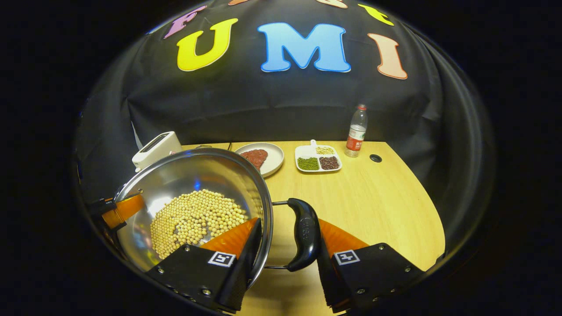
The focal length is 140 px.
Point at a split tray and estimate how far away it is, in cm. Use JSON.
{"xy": [303, 153], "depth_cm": 51.6}
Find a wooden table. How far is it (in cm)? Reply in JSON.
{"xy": [377, 206], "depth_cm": 30.0}
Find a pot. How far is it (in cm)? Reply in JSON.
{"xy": [193, 206], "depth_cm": 18.2}
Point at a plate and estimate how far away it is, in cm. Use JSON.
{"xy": [274, 164], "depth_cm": 49.2}
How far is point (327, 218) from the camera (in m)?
0.304
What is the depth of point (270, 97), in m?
0.509
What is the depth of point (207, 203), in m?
0.189
